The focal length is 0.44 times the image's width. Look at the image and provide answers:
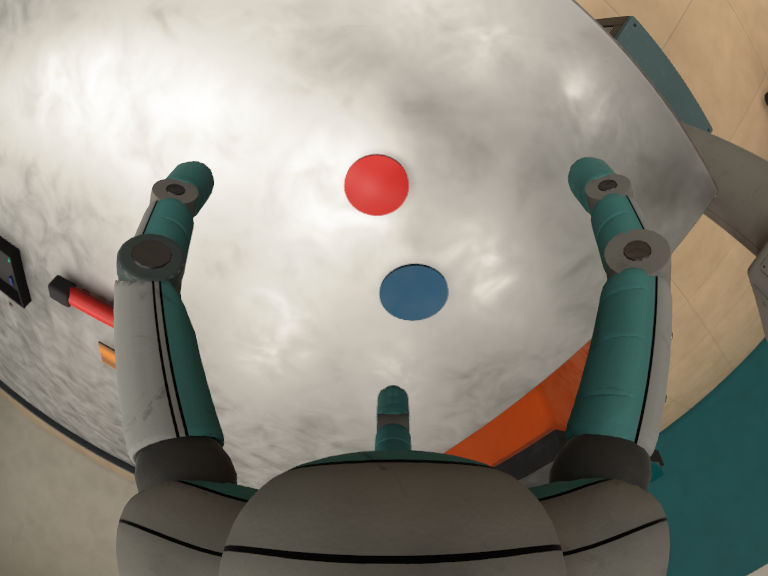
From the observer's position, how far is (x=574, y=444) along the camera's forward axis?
0.184ft

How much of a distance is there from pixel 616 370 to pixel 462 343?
1.087 ft

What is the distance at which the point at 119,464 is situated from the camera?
767 millimetres

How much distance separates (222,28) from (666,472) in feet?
13.174

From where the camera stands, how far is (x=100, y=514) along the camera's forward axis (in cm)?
300.8

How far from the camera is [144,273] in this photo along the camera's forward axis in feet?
0.247

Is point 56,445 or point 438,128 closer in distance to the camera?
point 438,128

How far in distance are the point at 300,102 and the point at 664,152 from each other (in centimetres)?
34.5

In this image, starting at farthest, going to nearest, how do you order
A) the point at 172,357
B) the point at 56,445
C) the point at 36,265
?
1. the point at 56,445
2. the point at 36,265
3. the point at 172,357

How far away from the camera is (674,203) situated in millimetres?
263

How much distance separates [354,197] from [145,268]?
21.3 centimetres

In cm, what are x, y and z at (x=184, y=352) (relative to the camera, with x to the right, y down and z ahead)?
(-4.7, 1.5, 6.8)

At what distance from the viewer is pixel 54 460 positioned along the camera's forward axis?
9.962ft

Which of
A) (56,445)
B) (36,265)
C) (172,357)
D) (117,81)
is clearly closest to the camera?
(172,357)

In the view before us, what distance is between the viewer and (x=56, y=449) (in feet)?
10.433

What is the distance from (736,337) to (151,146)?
131.83 inches

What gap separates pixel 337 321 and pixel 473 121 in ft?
0.801

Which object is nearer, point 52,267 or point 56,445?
point 52,267

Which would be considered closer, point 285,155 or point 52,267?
point 285,155

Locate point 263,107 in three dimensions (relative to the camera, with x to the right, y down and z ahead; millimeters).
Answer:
(-97, -145, 231)

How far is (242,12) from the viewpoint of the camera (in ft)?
0.593

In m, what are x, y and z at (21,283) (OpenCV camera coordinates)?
(-0.606, -0.008, 0.323)

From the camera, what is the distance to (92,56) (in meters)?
0.177
